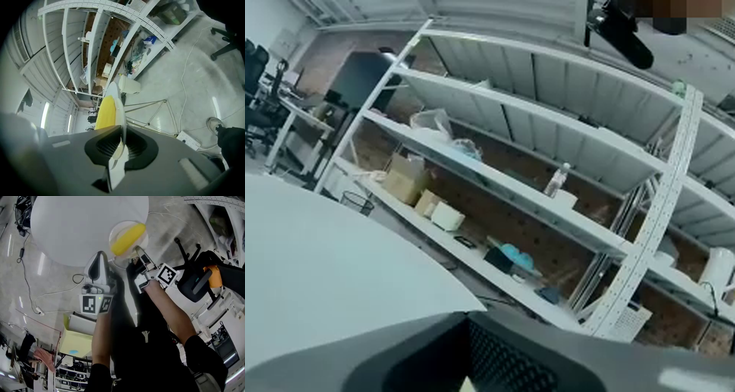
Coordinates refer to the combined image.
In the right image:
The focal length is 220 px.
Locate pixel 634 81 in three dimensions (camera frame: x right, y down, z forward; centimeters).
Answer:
(76.5, -58.7, 100.1)

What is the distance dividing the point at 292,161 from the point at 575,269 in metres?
3.511

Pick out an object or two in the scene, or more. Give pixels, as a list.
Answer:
- table [248,290]

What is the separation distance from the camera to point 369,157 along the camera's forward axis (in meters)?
2.048

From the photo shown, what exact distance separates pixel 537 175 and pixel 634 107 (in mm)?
779

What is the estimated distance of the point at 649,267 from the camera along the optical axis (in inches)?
32.22

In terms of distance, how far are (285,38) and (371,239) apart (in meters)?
5.616

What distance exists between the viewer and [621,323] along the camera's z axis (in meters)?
1.003

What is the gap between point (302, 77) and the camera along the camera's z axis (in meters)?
2.962

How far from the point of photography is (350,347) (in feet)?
0.200

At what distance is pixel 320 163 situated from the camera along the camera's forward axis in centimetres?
209.5

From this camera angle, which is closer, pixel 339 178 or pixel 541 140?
pixel 541 140

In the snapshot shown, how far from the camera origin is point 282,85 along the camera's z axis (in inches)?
93.22

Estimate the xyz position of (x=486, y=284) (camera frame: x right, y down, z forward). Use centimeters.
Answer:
(-1.6, 62.5, 150.8)

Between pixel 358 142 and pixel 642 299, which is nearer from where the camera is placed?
pixel 642 299

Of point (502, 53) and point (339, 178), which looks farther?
point (339, 178)

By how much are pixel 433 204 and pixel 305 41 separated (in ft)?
17.494

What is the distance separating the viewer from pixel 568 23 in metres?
1.802
